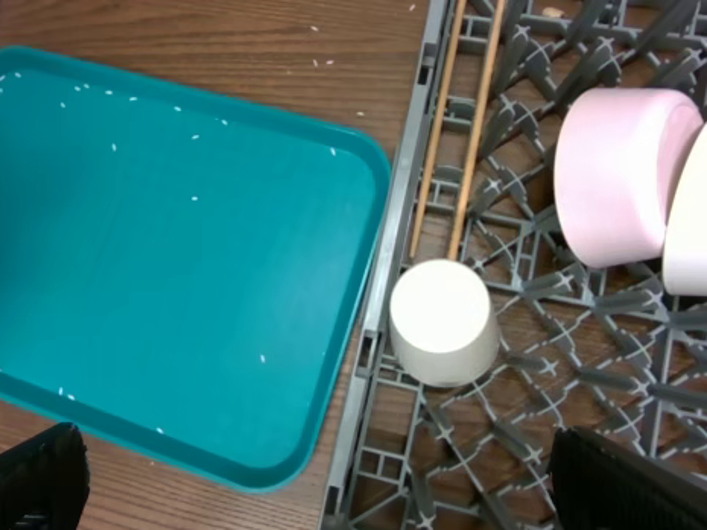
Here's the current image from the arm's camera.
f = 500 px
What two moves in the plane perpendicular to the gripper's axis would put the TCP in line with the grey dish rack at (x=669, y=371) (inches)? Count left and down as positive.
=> -10.2, 5.8
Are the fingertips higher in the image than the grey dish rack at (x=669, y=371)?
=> no
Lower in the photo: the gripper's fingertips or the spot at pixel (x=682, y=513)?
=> the spot at pixel (x=682, y=513)
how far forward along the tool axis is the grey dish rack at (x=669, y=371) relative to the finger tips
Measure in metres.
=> 0.229
